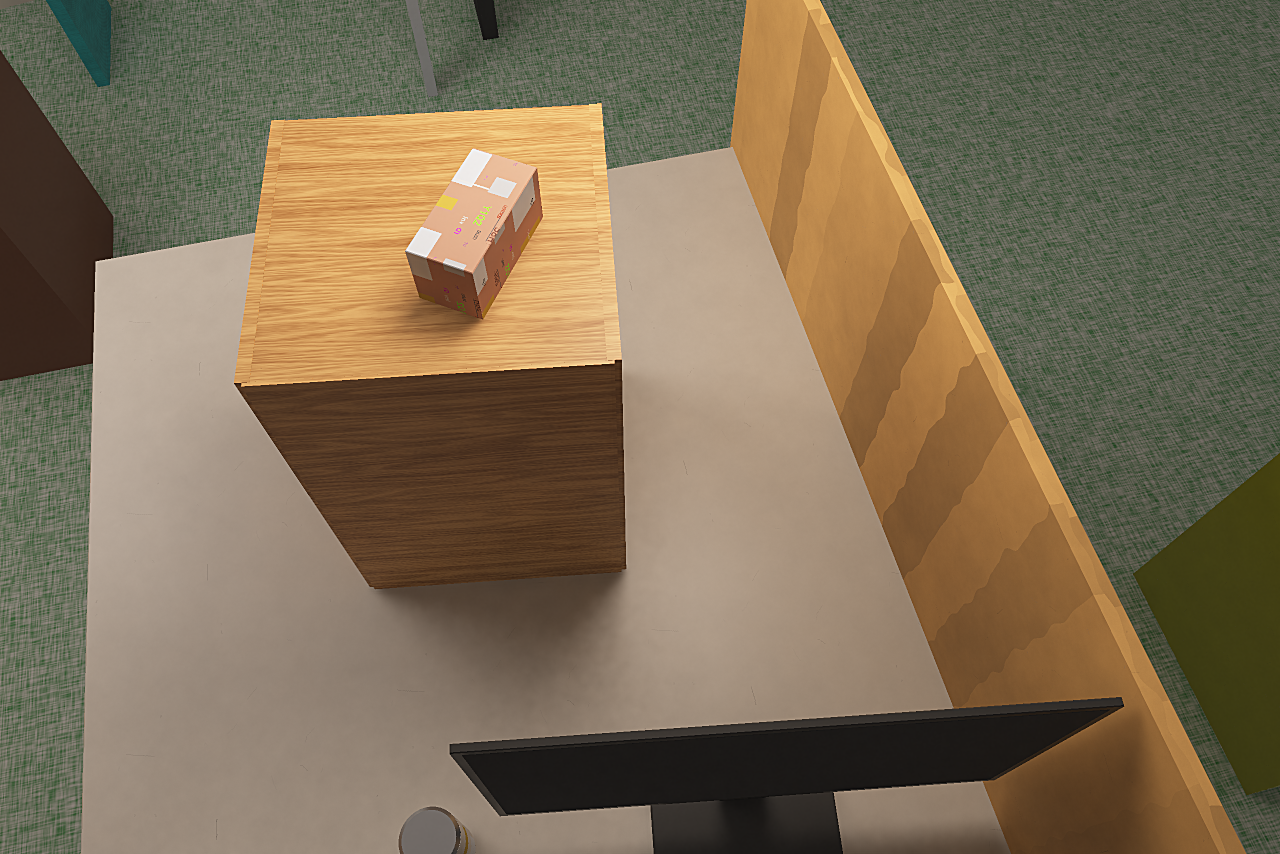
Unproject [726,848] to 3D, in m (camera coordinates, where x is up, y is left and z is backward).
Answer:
(-0.491, -0.101, -1.163)

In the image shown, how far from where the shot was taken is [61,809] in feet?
6.594

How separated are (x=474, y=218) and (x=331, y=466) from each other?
0.312 m

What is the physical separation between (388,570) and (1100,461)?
1.825m

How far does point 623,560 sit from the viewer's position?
1.313 meters

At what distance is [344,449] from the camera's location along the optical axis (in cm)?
98.9

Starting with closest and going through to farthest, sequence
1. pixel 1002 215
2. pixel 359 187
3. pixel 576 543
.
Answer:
pixel 359 187
pixel 576 543
pixel 1002 215

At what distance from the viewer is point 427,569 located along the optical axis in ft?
4.197

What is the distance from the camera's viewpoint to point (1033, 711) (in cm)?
82.9

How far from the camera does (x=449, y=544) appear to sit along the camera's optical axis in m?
1.214

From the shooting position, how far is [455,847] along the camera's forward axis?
1.059m

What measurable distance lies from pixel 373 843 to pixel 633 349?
2.489ft

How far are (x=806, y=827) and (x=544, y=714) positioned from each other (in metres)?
0.342

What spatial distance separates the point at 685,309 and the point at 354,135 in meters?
0.650

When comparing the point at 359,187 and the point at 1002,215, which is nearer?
the point at 359,187

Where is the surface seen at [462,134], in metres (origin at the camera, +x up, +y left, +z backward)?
(0.300, 0.182, -1.024)

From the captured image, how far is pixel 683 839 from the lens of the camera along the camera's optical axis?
3.830ft

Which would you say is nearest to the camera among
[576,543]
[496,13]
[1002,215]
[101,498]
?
[576,543]

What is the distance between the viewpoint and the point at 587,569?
1.322 meters

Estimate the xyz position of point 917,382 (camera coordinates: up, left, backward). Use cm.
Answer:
(5.1, -32.0, -115.2)

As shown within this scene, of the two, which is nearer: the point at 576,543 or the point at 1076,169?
the point at 576,543

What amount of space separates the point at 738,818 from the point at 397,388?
0.661 m

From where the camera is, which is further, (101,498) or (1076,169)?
(1076,169)
